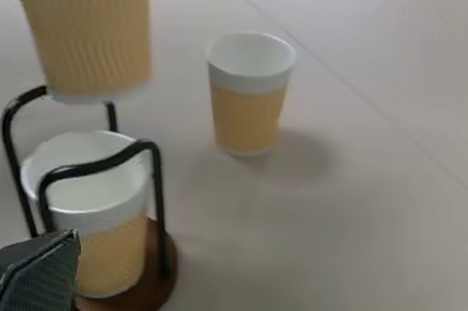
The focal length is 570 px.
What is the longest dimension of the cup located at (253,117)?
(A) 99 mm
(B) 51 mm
(A) 99 mm
